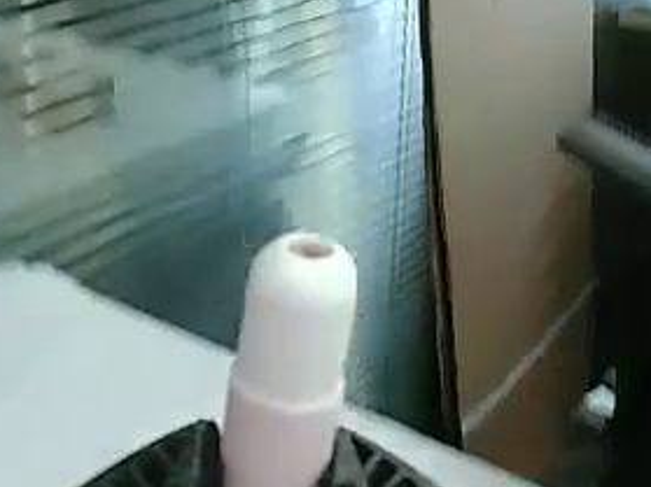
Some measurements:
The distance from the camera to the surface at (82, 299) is 33 in.
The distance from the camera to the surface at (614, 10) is 71 in.
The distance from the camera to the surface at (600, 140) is 26 in.
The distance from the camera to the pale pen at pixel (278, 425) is 5 in.
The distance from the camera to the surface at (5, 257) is 36 in.
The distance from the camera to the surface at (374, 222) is 55 in.
